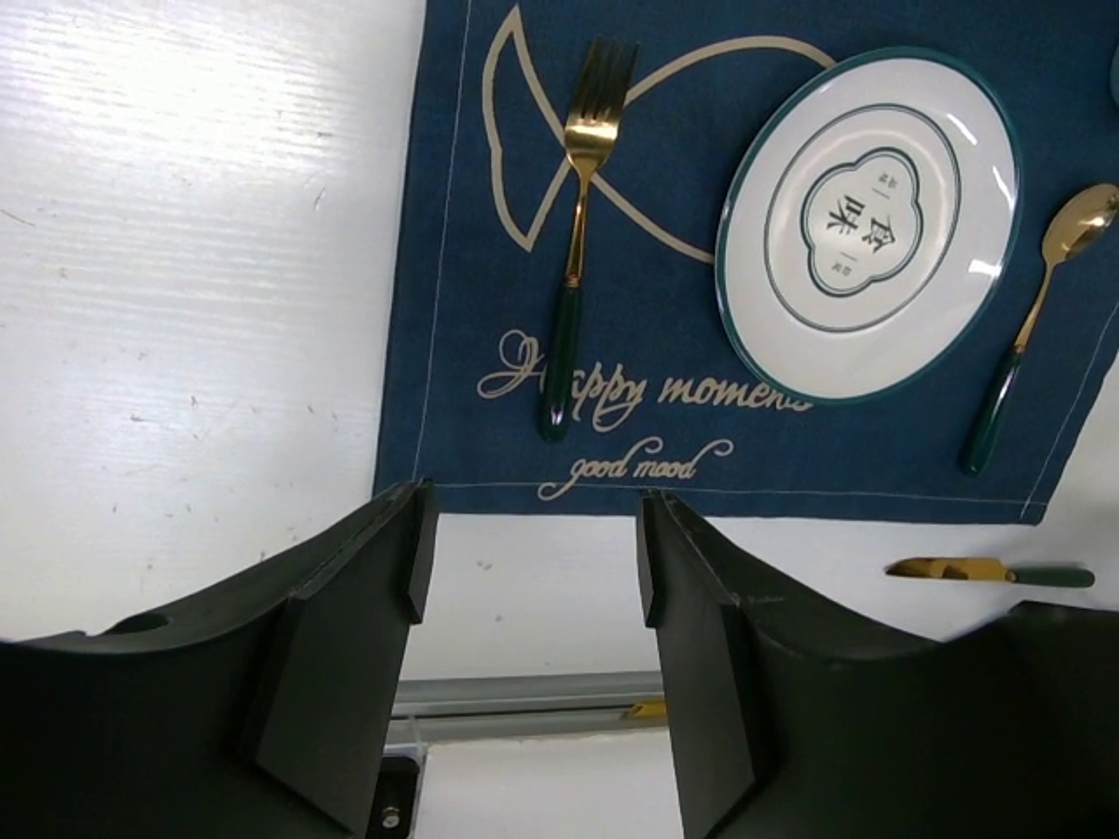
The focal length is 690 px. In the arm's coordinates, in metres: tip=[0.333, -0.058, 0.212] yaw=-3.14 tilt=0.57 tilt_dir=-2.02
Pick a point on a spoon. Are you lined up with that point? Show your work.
Spoon: pixel (1090, 210)
Going straight down, the gripper lands at: (436, 314)
Error right in the image ≈ 0.369 m
Error up in the image ≈ 0.045 m
Image right, in the arm's axes = (cos(yaw), sin(yaw)) = (cos(-3.14), sin(-3.14)) = (-1.000, -0.002)
Image up, in the arm's axes = (-sin(yaw), cos(yaw)) = (0.002, -1.000)
Move = error right * image right + error up * image up = 0.369 * (-1.000, -0.002) + 0.045 * (0.002, -1.000) = (-0.369, -0.046) m
New position = tip + move = (0.333, -0.058) + (-0.369, -0.046) = (-0.036, -0.104) m
Length of the move = sqrt((-0.369)^2 + (-0.046)^2) = 0.372 m
Lined up (within 0.02 m)? 0.372 >= 0.02, so no
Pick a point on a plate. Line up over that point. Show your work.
Plate: pixel (868, 226)
Going straight down, the gripper lands at: (436, 314)
Error right in the image ≈ 0.229 m
Error up in the image ≈ 0.038 m
Image right, in the arm's axes = (cos(yaw), sin(yaw)) = (cos(-3.14), sin(-3.14)) = (-1.000, -0.002)
Image up, in the arm's axes = (-sin(yaw), cos(yaw)) = (0.002, -1.000)
Move = error right * image right + error up * image up = 0.229 * (-1.000, -0.002) + 0.038 * (0.002, -1.000) = (-0.229, -0.038) m
New position = tip + move = (0.333, -0.058) + (-0.229, -0.038) = (0.104, -0.096) m
Length of the move = sqrt((-0.229)^2 + (-0.038)^2) = 0.232 m
Lined up before moving (within 0.02 m)? 0.232 >= 0.02, so no
